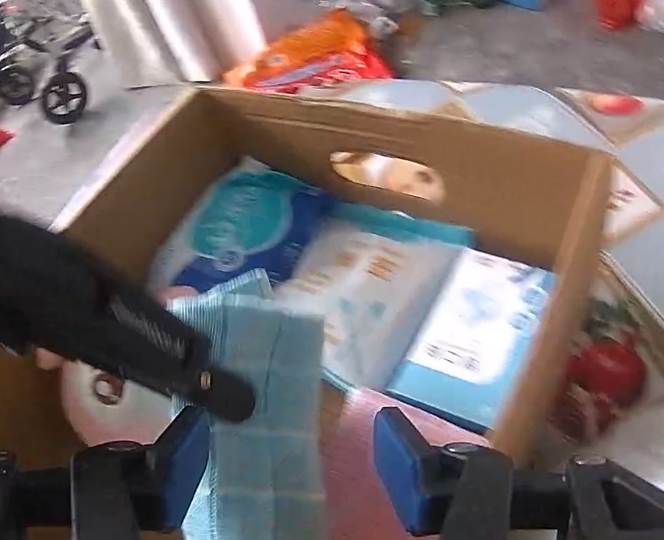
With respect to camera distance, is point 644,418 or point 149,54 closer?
point 644,418

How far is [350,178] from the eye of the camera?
15.46 inches

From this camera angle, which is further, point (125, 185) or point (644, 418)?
point (125, 185)

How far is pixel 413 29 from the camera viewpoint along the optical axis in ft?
4.919

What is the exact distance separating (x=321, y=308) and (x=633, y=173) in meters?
0.276

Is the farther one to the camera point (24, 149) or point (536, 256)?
point (24, 149)

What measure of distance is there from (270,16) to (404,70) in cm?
41.0

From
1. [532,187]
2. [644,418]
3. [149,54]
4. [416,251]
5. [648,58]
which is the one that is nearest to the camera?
[644,418]

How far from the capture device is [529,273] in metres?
0.350

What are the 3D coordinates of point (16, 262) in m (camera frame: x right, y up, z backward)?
(-0.080, 0.003, -0.133)

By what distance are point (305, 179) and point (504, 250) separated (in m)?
0.149

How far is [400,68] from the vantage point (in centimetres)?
139.6

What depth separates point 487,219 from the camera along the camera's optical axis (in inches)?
13.68

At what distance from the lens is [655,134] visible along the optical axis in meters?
0.443

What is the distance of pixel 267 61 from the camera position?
55.63 inches

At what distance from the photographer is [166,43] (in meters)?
1.523

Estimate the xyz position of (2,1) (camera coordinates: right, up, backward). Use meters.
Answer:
(-1.144, 0.979, -1.674)

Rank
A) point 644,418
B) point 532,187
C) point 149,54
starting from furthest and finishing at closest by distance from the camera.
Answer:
1. point 149,54
2. point 532,187
3. point 644,418

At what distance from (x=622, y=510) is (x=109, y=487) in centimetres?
7.7

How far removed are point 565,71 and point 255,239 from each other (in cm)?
115.6

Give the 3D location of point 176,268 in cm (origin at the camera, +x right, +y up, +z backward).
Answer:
(-10.7, 0.1, -39.2)

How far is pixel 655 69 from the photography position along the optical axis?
1.198m

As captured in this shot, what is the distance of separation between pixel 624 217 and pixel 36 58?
2.189 metres
